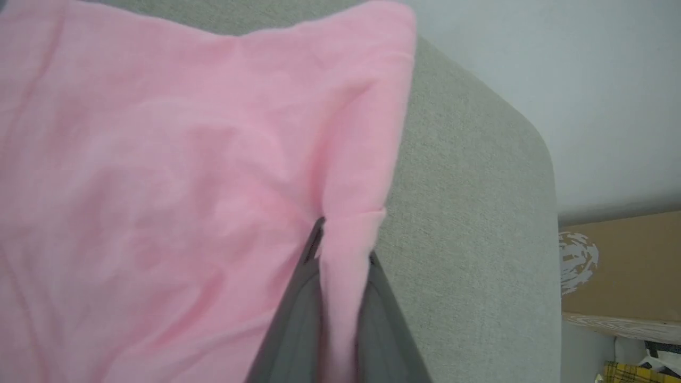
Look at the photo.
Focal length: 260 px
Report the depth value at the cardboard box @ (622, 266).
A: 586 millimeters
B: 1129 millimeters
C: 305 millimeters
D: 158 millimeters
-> A
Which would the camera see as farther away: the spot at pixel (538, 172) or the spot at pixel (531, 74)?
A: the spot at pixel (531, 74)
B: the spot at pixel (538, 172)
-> A
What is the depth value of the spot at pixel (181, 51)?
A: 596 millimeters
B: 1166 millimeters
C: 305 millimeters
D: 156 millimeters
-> D
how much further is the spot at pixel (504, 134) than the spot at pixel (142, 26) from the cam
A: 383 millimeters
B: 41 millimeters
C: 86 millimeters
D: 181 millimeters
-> D
